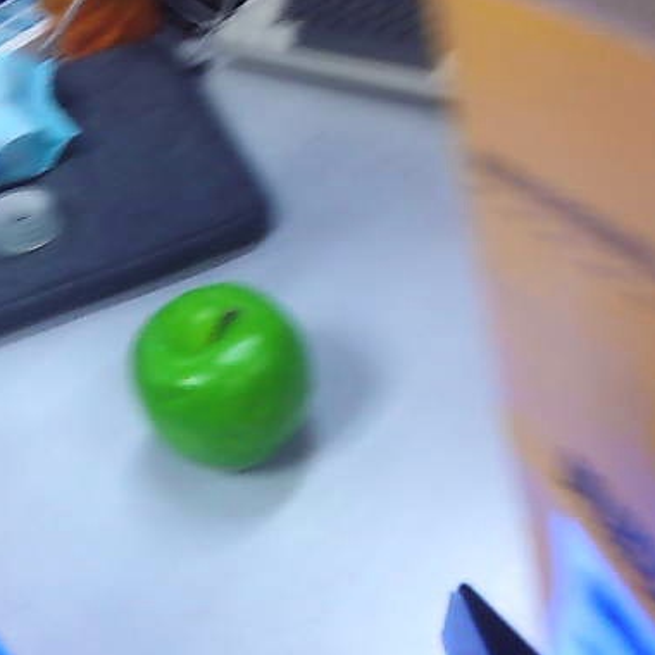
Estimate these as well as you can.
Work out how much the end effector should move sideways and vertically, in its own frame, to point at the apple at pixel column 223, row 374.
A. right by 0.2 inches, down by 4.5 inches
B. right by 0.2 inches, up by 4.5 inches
A
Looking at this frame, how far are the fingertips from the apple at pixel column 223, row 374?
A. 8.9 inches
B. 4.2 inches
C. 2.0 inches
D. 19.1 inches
A
